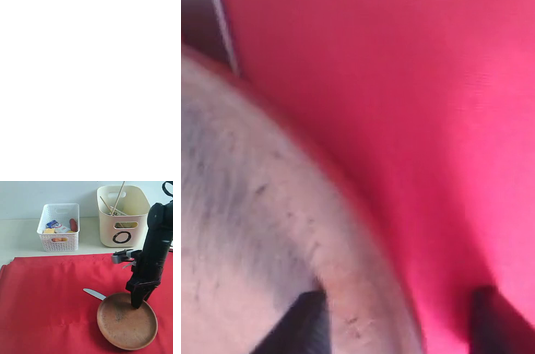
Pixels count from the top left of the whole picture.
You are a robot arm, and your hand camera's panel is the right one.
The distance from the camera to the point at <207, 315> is 0.142 metres.
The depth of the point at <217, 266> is 0.132 metres.
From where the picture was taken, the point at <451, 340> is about 0.127 metres away.
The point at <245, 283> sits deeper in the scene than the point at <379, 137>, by 0.021 metres.
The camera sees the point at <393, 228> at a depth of 0.119 metres.
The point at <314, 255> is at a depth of 0.118 metres.
